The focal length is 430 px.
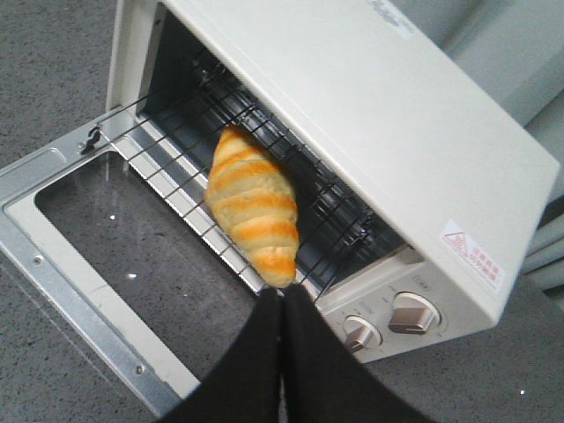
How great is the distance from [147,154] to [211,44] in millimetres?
155

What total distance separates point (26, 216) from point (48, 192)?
0.032 meters

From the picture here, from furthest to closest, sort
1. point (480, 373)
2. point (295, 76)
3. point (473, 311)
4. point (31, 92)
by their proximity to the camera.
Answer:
point (480, 373) > point (31, 92) > point (295, 76) > point (473, 311)

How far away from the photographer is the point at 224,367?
0.075 meters

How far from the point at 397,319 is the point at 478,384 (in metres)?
0.262

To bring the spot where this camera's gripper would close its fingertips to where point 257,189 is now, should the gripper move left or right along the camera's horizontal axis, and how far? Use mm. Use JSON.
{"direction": "left", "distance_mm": 23}

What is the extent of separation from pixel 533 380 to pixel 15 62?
706mm

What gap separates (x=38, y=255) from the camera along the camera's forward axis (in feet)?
1.120

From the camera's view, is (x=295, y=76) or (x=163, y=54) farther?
(x=163, y=54)

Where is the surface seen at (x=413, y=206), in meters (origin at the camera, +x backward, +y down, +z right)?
(-0.303, 0.003, 0.090)

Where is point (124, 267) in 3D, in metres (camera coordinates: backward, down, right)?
(-0.398, 0.060, -0.148)

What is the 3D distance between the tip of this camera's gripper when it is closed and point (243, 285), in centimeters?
33.1

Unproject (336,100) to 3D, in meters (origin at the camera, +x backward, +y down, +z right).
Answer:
(-0.323, -0.076, 0.038)

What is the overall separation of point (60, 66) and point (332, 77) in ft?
1.043

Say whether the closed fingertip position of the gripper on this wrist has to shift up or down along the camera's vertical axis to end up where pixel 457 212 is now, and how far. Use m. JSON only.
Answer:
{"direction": "up", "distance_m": 0.024}

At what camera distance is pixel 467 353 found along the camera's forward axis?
523 millimetres

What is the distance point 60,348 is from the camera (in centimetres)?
34.6

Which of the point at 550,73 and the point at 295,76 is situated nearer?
the point at 295,76

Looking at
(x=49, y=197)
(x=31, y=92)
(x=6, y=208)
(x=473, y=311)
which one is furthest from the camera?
(x=31, y=92)

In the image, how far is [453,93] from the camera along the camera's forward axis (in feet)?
1.289

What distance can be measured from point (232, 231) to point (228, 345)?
119mm

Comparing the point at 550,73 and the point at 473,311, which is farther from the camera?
the point at 550,73

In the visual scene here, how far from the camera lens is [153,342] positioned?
1.151 feet

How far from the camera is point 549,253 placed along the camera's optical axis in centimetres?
59.5

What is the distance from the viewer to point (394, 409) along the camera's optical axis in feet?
0.203

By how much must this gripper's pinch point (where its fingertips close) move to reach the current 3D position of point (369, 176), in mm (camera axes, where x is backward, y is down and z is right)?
(-183, -50, 58)

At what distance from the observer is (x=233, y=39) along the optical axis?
0.307 m
